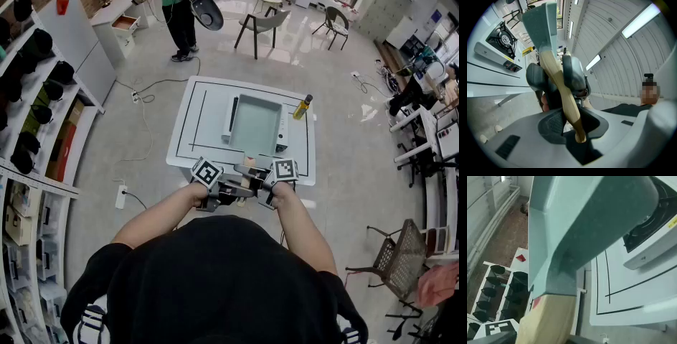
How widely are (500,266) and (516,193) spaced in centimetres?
351.0

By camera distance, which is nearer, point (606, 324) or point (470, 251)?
point (606, 324)

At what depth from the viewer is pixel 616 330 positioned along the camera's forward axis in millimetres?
1140

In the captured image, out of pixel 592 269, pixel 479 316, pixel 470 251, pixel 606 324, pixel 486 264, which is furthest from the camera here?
pixel 470 251

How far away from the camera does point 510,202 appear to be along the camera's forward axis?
321.0 cm

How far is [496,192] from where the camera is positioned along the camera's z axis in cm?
261.2

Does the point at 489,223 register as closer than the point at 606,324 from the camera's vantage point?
No

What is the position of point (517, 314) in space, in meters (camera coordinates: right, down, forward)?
(-0.816, 0.866, 1.320)

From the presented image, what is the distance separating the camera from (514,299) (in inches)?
53.33

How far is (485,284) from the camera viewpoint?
4.148 feet

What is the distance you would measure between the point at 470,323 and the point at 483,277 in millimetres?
1298

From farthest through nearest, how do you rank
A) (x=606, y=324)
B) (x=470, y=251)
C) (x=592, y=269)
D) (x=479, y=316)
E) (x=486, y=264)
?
(x=470, y=251) > (x=486, y=264) > (x=479, y=316) > (x=592, y=269) > (x=606, y=324)

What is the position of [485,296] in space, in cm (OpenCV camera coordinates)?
(-140.1, 58.4, 122.2)

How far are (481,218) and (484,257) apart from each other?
1.184 m

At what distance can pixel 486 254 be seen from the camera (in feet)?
6.928

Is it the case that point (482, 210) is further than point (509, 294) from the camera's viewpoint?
Yes

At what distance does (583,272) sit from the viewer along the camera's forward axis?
8.117ft

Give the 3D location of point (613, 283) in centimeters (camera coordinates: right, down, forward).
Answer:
(18.9, 9.7, 47.8)

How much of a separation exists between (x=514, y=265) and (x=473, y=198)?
2021mm

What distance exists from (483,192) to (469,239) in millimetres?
1393

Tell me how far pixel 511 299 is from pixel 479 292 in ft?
1.845

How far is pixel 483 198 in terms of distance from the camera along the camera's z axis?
2046 mm

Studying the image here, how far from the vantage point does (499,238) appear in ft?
8.316
